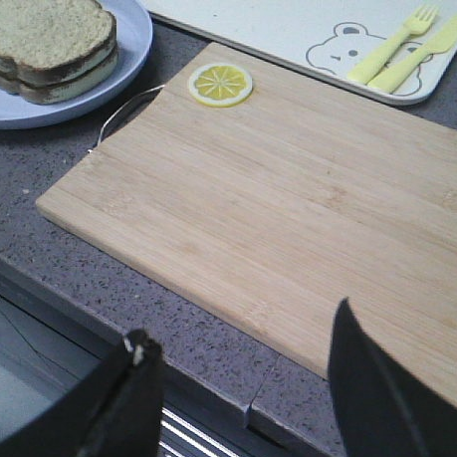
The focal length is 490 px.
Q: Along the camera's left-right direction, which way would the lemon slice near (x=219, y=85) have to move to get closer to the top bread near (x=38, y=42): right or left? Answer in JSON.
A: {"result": "left"}
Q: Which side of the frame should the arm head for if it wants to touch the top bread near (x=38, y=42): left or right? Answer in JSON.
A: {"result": "left"}
